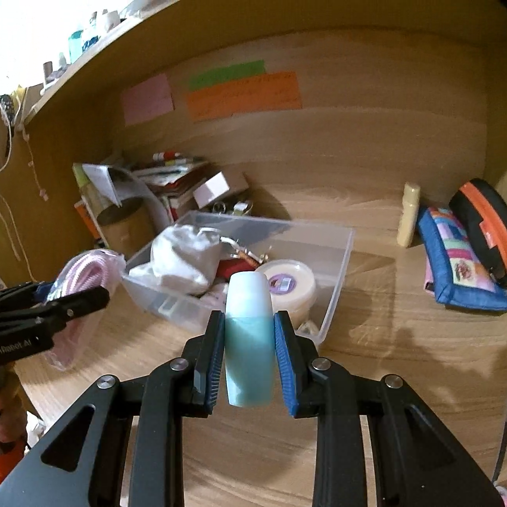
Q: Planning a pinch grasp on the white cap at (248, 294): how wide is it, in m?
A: 0.022 meters
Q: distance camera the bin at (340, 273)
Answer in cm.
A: 21.5 centimeters
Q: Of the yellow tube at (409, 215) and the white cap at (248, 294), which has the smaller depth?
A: The white cap
